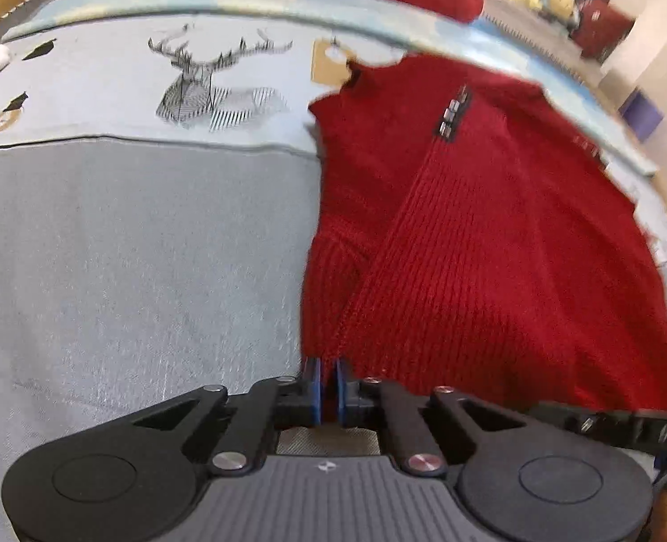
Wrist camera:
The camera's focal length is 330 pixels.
how far is it point column 141, row 32 to point column 186, row 51
(in m) Format: JSON

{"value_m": 0.118}

When you look at this picture and think about how far things are from the camera, which would you say is nearer, point column 160, row 303 or point column 340, row 4? Format: JSON

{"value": "point column 160, row 303"}

Does the gap between the lens and point column 188, row 197 exceed 0.48 metres? Format: JSON

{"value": false}

distance from point column 160, row 303 to point column 406, row 48? (in m) Format: JSON

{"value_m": 0.534}

what's the real distance point column 440, row 409 to point column 188, row 197
(in m) Format: JSON

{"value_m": 0.202}

Which of the two, point column 406, row 48 or point column 141, row 32, is further from the camera? Format: JSON

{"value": "point column 406, row 48"}

Distance of point column 186, row 51 from the lens? (in m) Format: JSON

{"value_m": 0.304}

